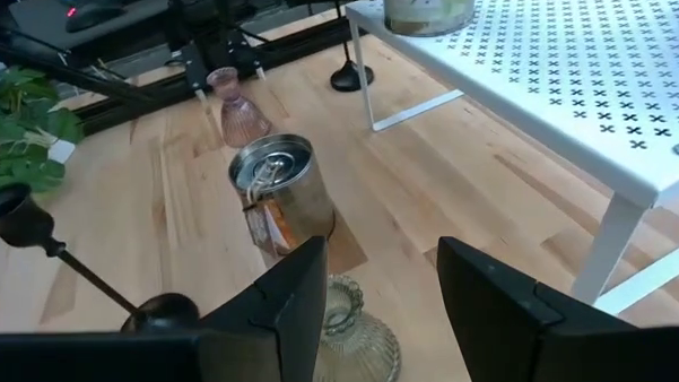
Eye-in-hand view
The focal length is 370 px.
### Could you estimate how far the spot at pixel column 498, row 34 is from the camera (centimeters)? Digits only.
26.8

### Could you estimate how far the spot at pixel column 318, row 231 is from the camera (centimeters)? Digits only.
34.9

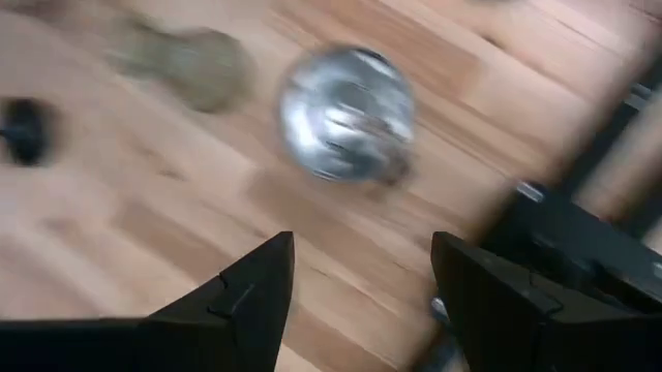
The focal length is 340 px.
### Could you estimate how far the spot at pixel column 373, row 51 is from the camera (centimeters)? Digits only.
25.9

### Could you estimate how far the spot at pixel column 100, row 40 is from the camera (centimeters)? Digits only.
29.5

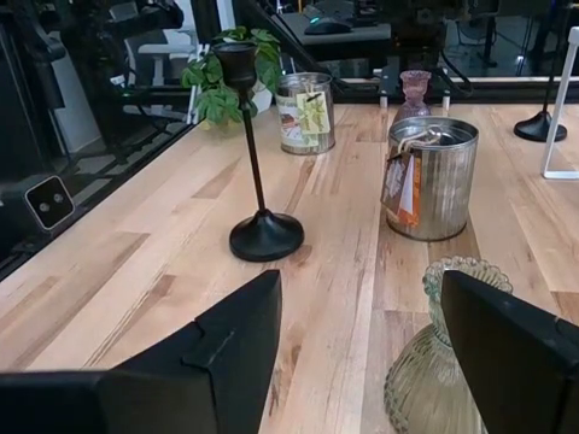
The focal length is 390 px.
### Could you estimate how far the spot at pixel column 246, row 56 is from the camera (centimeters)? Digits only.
27.3

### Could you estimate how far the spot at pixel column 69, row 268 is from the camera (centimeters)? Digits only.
37.0

